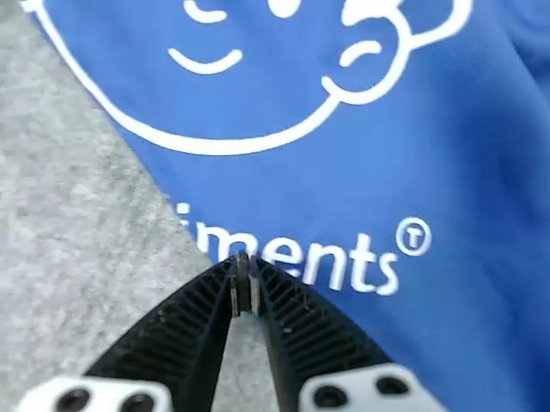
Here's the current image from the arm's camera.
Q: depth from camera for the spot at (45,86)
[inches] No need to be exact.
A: I'd say 5 in.
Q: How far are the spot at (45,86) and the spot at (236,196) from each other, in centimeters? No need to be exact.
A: approx 8 cm
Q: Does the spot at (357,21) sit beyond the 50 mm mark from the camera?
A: Yes.
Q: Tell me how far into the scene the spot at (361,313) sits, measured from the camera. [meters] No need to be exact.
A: Depth: 0.13 m.
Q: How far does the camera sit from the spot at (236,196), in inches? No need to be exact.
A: That's 5 in.
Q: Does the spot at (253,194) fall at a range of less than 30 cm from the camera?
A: Yes.
